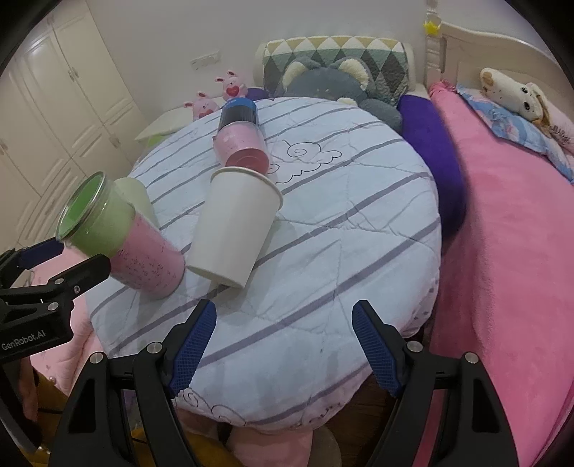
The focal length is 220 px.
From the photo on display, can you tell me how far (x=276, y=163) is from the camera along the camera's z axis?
27.5 centimetres

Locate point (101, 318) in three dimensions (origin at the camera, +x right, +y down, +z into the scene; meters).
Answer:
(-0.236, 0.094, 0.206)

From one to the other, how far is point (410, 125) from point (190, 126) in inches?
24.54

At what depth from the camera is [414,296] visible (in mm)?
164

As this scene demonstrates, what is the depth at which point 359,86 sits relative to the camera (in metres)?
0.64

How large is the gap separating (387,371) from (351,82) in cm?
90.3

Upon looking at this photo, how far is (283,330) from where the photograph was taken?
0.16 metres

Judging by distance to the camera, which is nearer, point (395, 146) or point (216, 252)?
point (216, 252)

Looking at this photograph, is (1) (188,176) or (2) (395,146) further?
(1) (188,176)

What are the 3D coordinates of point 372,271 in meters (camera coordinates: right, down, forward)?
(0.075, 0.021, 0.174)

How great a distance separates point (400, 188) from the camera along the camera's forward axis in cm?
21.2

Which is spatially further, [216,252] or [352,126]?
[352,126]

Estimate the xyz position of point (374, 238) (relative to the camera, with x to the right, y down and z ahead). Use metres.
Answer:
(0.083, -0.007, 0.189)

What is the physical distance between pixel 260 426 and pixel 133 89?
2260 mm

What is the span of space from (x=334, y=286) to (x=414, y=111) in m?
0.73

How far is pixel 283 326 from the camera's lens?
0.17 metres

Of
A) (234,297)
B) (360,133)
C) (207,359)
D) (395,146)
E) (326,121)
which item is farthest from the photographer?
(326,121)

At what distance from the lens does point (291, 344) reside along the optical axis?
157 millimetres

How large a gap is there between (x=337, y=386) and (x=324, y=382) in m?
0.01

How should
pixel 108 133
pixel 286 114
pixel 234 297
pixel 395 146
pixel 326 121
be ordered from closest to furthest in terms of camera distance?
pixel 234 297 < pixel 395 146 < pixel 326 121 < pixel 286 114 < pixel 108 133

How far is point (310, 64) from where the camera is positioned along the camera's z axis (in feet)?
2.19

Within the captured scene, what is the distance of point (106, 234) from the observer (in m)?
0.13
